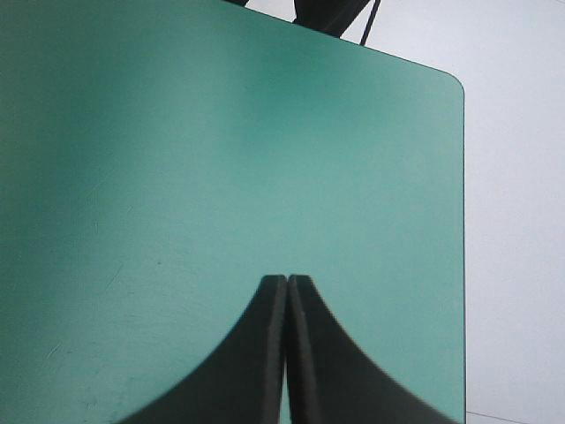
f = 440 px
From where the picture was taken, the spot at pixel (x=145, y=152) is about 48.2cm away.
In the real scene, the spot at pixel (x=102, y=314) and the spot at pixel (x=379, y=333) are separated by 27.0cm, point to point.
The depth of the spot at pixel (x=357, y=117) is 56.9cm.
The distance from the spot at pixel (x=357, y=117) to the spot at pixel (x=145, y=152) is 27.0cm.
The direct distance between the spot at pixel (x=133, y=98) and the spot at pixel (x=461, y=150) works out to 42.0cm.
